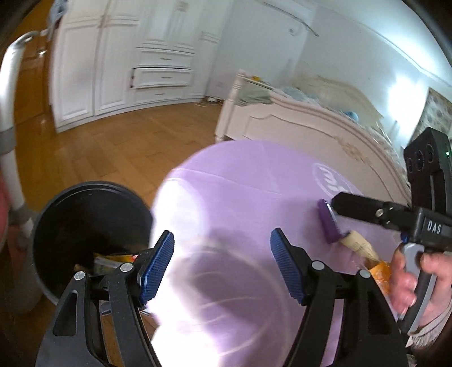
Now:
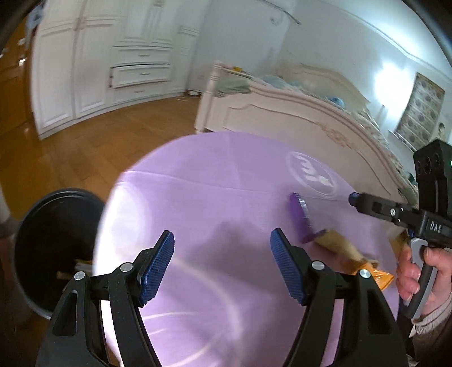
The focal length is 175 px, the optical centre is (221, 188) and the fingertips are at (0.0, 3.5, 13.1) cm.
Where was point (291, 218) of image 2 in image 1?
[319, 221]
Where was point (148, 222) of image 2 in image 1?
[205, 217]
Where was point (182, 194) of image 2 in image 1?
[231, 194]
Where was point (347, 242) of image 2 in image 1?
[368, 243]
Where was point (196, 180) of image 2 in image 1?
[241, 182]
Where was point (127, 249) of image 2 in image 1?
[190, 241]
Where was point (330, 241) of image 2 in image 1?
[353, 242]
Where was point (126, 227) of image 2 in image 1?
[187, 221]
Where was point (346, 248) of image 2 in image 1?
[366, 248]
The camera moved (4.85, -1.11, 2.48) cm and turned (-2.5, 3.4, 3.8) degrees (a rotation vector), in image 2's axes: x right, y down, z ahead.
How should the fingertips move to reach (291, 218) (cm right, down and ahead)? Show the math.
In image 1: (319, 221)
Lens distortion: too large to triangulate
Depth by eye ≈ 24.1 cm
Right of the camera ≈ 10.3 cm
Down from the camera ≈ 4.4 cm
Offset = (right, down, depth) − fingertips = (10.3, 4.4, 24.1) − (0.0, 3.5, 13.1) = (10.3, 0.9, 11.0) cm
Between the fingers? no
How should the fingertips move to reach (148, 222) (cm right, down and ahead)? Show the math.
In image 1: (205, 217)
Lens distortion: too large to triangulate
Depth by eye ≈ 16.7 cm
Right of the camera ≈ -7.6 cm
Down from the camera ≈ 3.5 cm
Offset = (right, down, depth) − fingertips = (-7.6, 3.5, 16.7) − (0.0, 3.5, 13.1) = (-7.6, 0.0, 3.6) cm
Between the fingers? no
